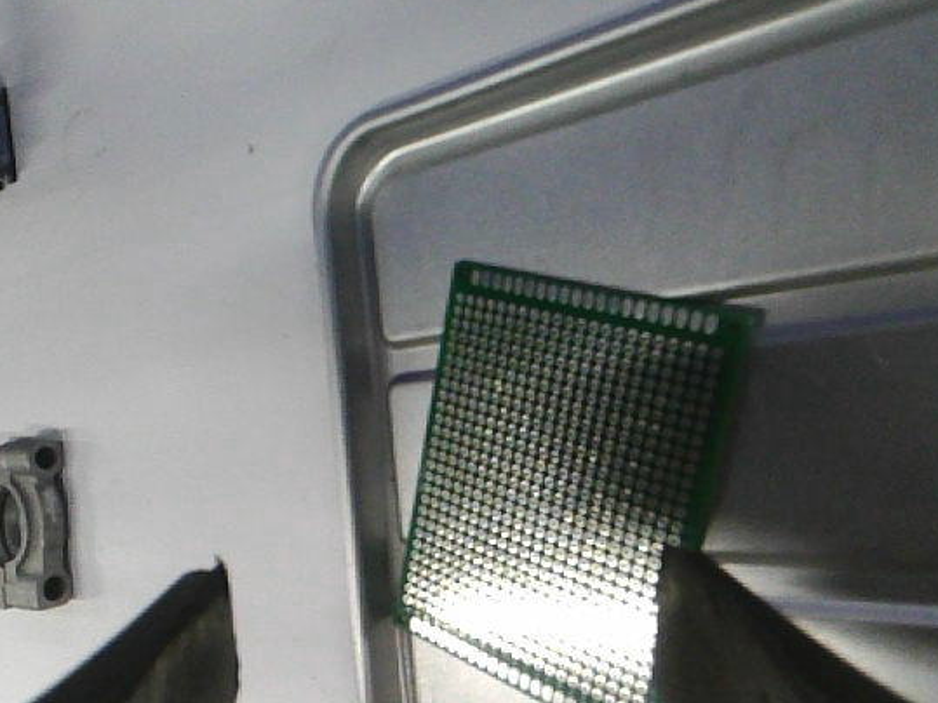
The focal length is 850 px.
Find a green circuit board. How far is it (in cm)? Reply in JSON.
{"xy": [583, 401], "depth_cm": 15.7}
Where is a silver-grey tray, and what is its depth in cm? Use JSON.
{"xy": [777, 153], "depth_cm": 13.6}
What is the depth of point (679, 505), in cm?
14.6
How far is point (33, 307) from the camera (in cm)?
28.0
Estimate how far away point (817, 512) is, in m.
0.134
